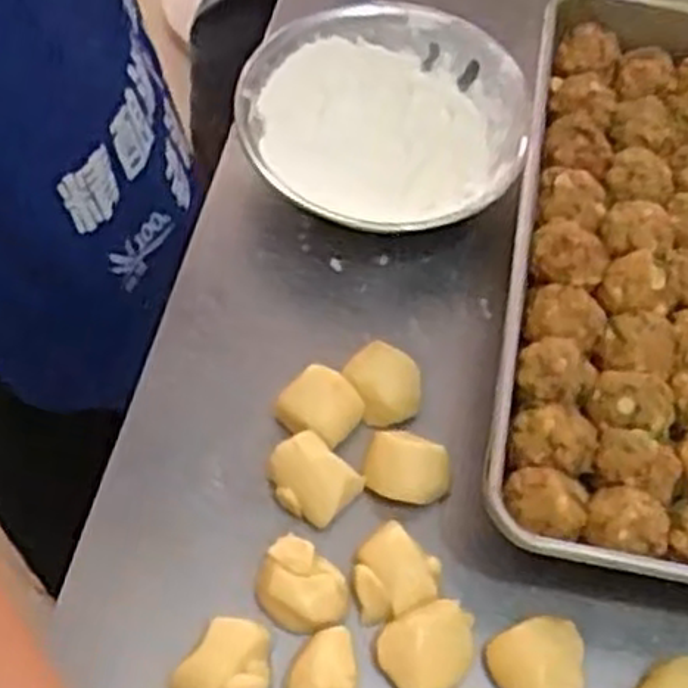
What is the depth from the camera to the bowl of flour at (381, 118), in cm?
65.9
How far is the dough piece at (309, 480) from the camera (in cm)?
55.7
